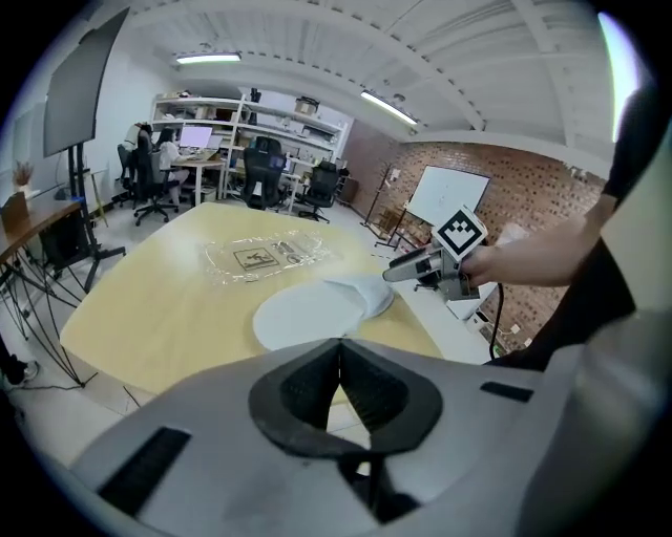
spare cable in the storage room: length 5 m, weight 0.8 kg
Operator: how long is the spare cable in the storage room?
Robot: the spare cable is 5 m long.
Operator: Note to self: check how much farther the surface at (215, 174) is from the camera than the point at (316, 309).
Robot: About 92 in further away.
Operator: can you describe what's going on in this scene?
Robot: it's a bright office or workshop with a pale yellow table in front, holding a clear plastic bag and a flat white rounded item. someone on the right is holding a handheld device with a black and white square marker on it. behind the table there are office chairs, shelves, a whiteboard and a brick wall.
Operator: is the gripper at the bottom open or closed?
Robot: closed, the tips are touching
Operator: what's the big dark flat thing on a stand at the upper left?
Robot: it looks like a large screen on a stand.
